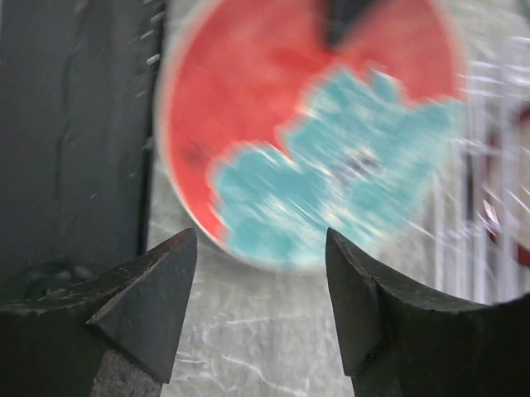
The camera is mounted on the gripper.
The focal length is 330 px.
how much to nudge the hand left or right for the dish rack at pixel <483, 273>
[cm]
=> 28.9 to the right
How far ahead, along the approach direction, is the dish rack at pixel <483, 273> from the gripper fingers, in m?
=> 0.119
